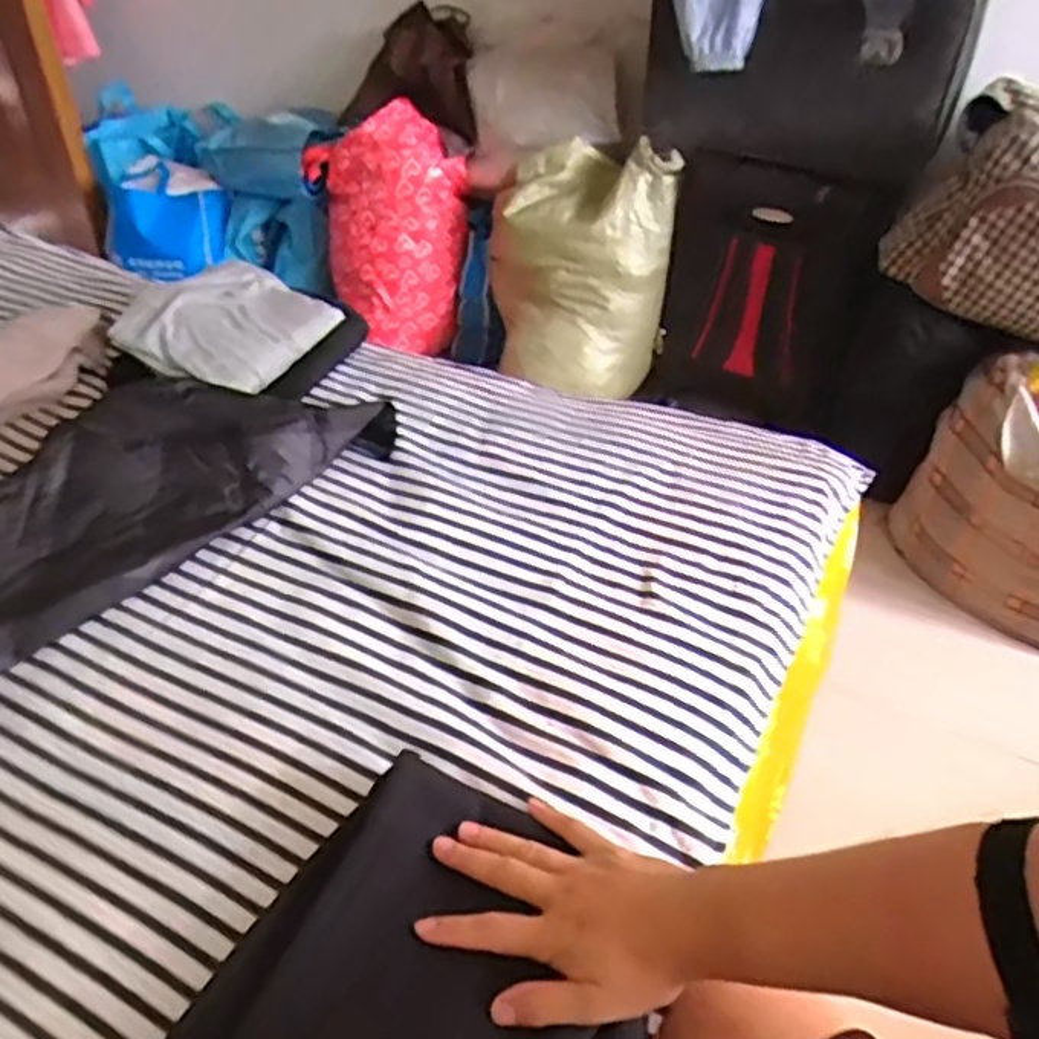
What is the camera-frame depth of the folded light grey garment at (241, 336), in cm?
101.1
